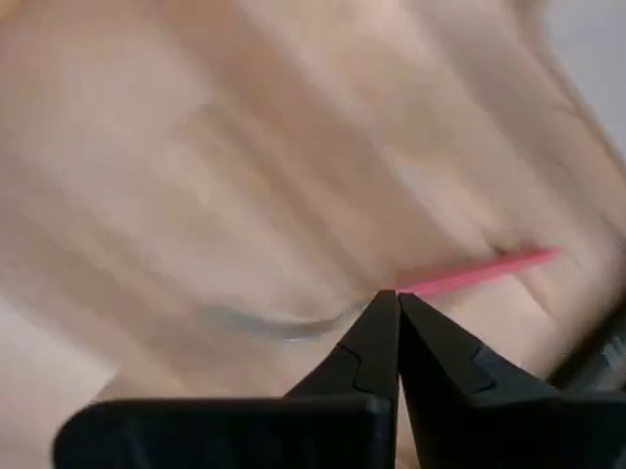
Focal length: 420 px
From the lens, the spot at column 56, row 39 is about 18.2 centimeters away.
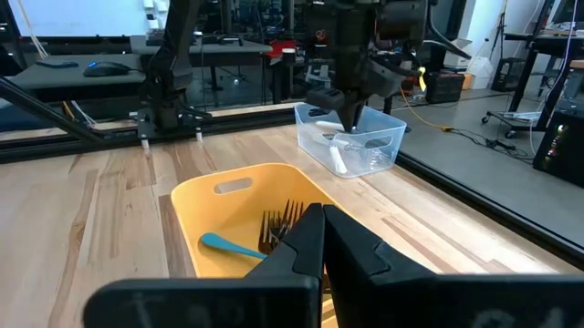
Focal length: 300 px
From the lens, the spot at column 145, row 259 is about 32.7 centimeters away.
